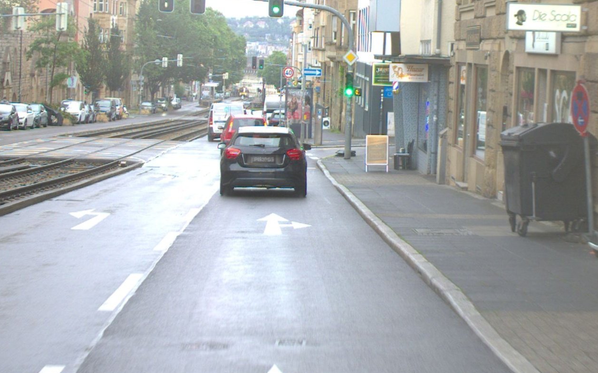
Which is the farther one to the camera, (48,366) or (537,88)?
(537,88)

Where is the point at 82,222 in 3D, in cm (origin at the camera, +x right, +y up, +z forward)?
(-298, -49, 2245)

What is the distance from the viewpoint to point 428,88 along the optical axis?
158ft

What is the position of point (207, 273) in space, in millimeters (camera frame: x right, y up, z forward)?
(-876, -834, 15706)

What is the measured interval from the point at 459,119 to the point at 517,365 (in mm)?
34401

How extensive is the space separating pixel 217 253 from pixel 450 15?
27080mm

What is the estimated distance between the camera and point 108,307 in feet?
41.9

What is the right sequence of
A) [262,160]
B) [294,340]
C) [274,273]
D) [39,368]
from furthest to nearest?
[262,160]
[274,273]
[294,340]
[39,368]

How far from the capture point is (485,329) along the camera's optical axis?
38.7ft

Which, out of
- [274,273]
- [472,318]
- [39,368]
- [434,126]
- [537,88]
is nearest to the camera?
[39,368]

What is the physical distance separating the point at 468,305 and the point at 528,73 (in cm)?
1595

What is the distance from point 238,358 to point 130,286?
13.6ft

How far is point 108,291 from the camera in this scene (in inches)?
552

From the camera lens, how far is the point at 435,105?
48.3m

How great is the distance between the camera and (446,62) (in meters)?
44.2

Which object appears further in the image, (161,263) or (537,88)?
(537,88)

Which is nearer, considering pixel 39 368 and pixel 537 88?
pixel 39 368

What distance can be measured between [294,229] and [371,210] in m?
4.47

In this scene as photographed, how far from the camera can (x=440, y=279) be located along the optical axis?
15.4 metres

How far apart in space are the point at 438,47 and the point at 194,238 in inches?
1082

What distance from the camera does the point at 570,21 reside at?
71.8ft

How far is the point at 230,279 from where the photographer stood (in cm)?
1513

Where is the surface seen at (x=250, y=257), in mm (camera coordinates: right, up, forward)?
(-518, -746, 17282)
